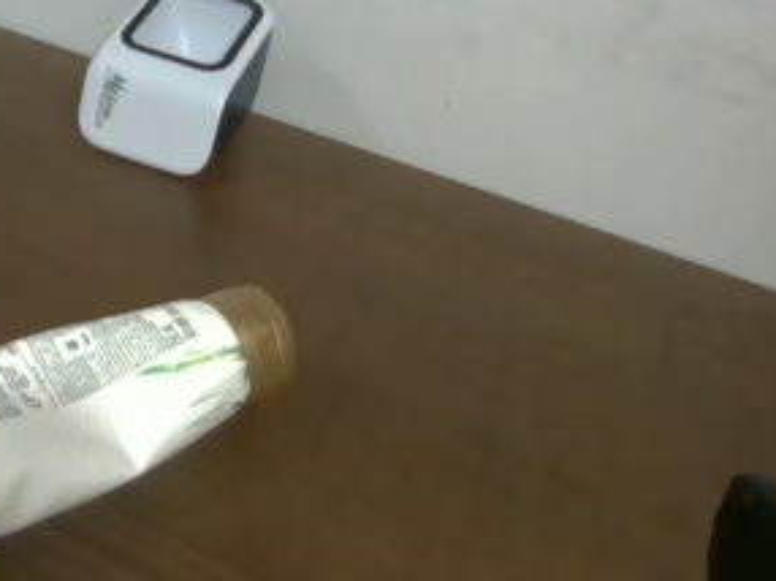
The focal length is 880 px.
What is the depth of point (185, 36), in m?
0.566
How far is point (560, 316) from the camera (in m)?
0.501
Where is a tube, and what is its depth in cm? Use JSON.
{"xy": [77, 405], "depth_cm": 30.3}
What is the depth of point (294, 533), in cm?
32.3
